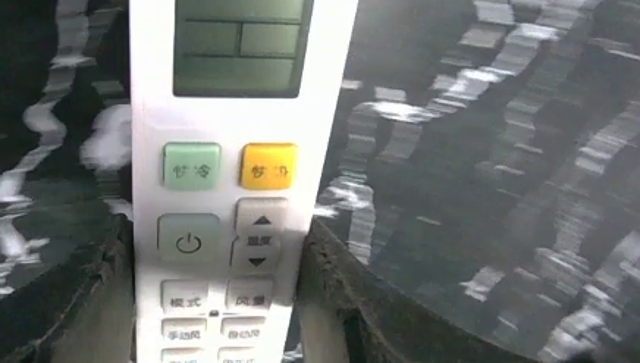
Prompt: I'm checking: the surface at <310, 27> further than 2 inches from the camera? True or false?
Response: true

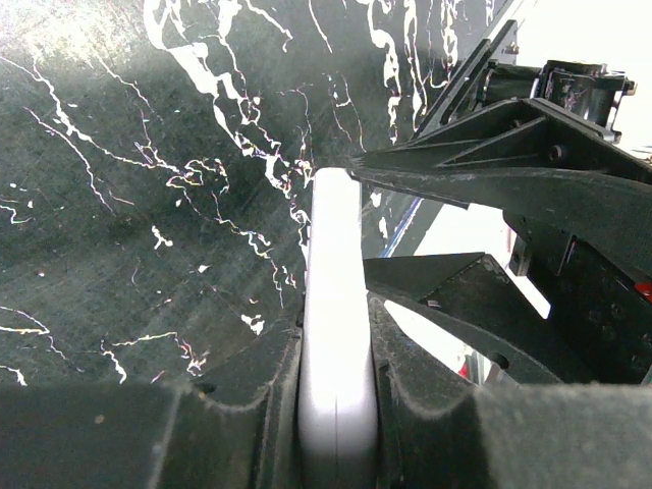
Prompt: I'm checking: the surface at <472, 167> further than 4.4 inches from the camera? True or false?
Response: true

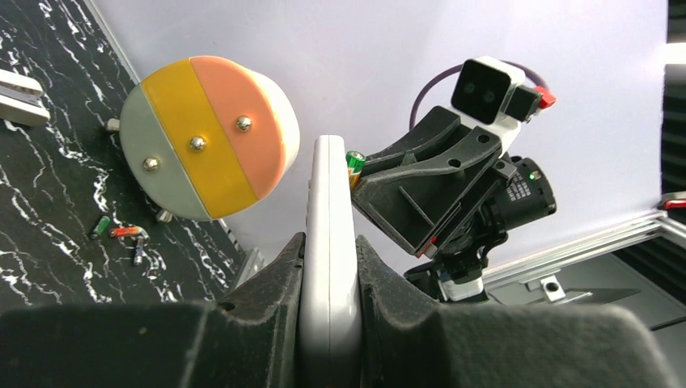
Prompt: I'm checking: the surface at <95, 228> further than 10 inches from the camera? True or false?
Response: true

